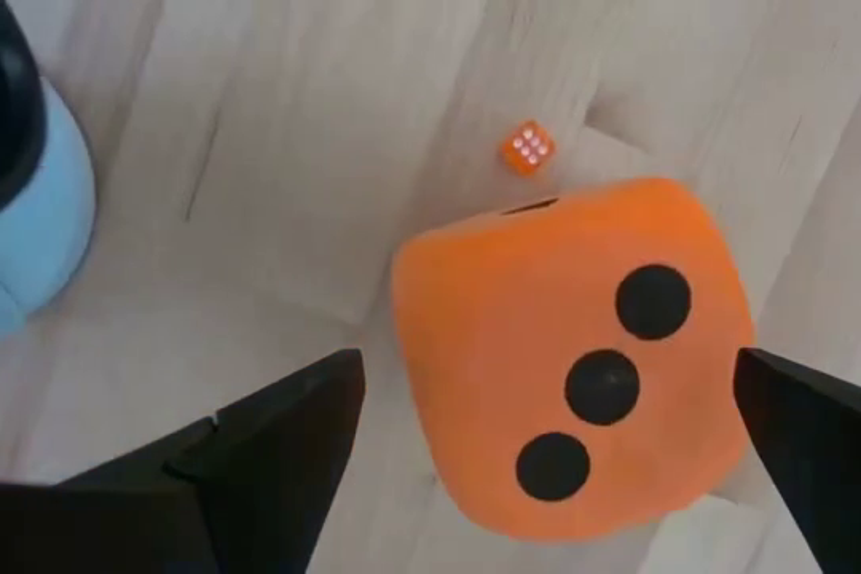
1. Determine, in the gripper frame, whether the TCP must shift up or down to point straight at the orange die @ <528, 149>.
up
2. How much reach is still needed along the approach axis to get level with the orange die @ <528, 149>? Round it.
8 centimetres
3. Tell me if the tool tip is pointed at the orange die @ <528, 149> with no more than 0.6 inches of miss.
no
